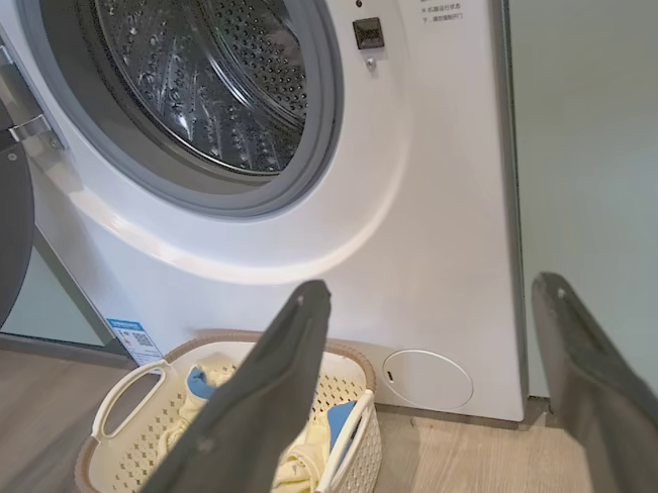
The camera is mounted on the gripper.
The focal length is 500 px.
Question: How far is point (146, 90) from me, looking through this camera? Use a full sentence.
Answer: Point (146, 90) sits 60.3 centimeters from the camera.

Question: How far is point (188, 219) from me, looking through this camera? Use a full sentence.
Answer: Point (188, 219) sits 60.8 centimeters from the camera.

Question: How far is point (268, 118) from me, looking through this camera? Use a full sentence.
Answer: Point (268, 118) sits 57.8 centimeters from the camera.

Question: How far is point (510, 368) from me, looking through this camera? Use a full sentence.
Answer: Point (510, 368) sits 51.8 centimeters from the camera.

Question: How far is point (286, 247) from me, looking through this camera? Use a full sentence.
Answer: Point (286, 247) sits 56.7 centimeters from the camera.

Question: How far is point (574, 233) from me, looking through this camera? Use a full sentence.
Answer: Point (574, 233) sits 38.9 centimeters from the camera.

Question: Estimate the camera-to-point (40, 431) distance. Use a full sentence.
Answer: Along the camera's viewing axis, point (40, 431) is 87.3 centimeters out.

